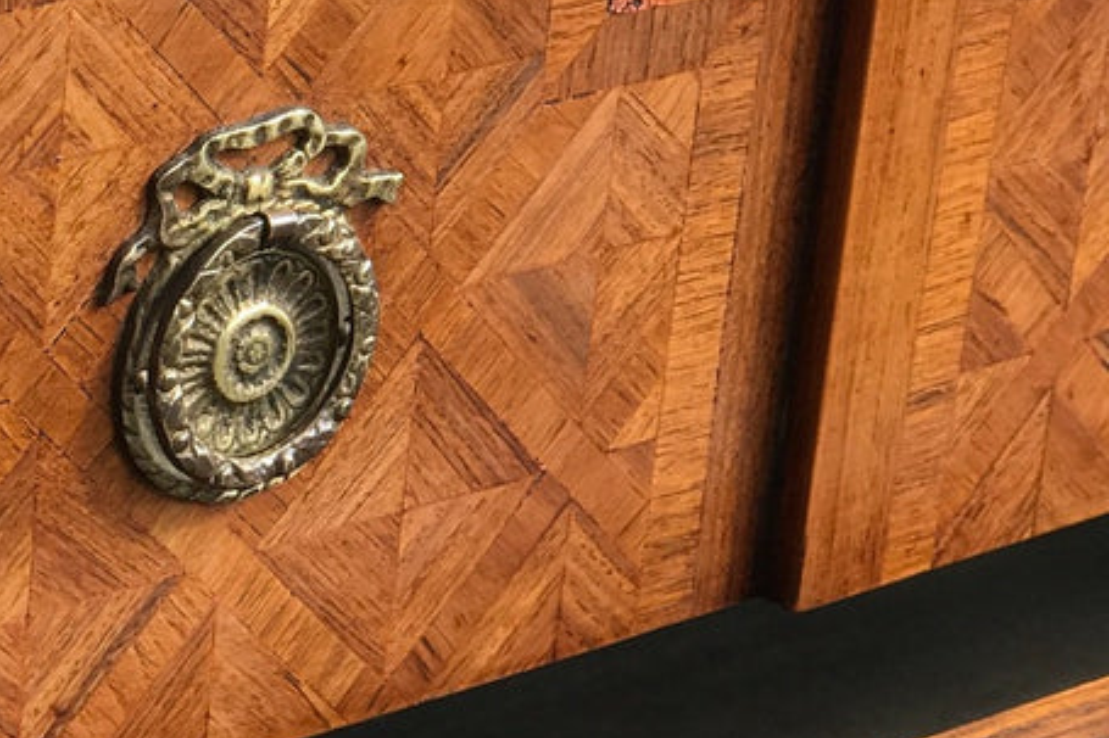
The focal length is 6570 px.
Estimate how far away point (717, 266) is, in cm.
175.5
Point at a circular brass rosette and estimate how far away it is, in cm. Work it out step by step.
Location: (247, 305)
Endpoints: (196, 500), (296, 110)
Apparent size = √((296 - 196)² + (500 - 110)²) = 403 px
Physical size ≈ 10.1 cm
Depth = focal length · physical size / apparent size = 6570 · 10.1 / 403 = 164.7 cm
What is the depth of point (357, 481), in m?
1.704
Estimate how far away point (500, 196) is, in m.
1.689
